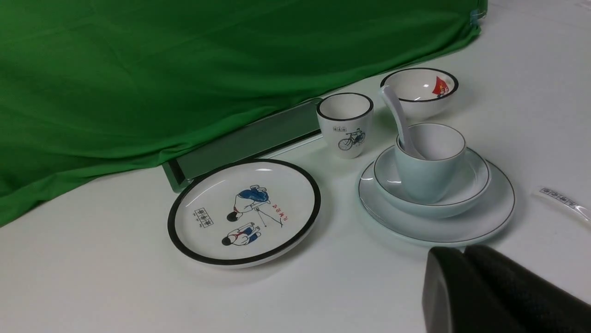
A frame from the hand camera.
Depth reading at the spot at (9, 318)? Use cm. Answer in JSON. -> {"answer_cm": 47.0}
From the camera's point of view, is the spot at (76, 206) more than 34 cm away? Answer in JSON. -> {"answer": true}
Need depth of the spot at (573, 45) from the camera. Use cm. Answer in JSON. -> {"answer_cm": 79.9}
